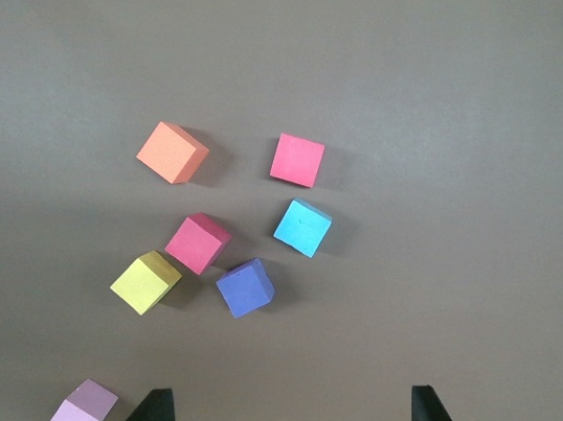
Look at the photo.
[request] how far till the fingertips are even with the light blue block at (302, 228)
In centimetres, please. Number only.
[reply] 40
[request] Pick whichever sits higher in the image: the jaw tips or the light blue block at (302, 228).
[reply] the light blue block at (302, 228)
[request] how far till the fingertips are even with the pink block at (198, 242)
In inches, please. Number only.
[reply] 16
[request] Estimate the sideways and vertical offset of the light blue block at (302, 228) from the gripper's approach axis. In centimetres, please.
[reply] left 1 and up 4
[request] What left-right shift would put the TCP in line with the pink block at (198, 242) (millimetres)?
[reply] left 156
